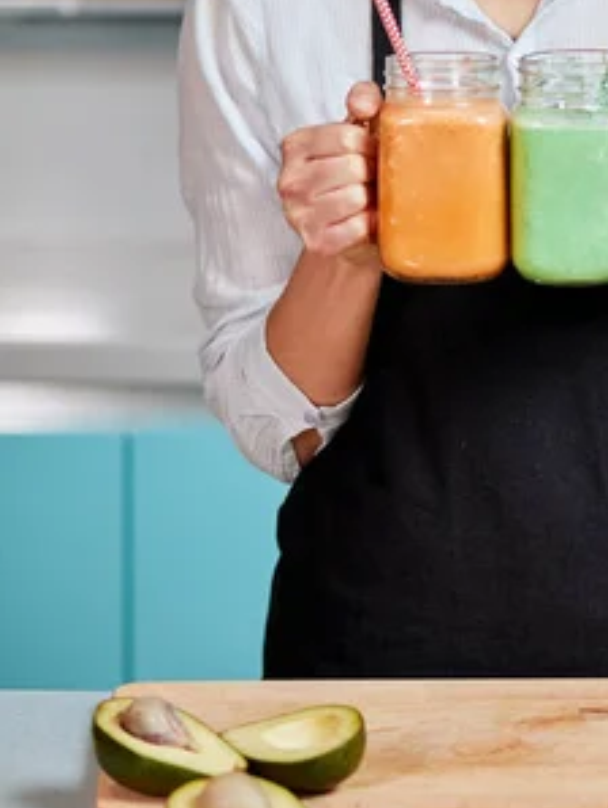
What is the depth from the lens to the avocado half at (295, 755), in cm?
178.3
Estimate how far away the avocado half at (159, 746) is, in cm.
176.7
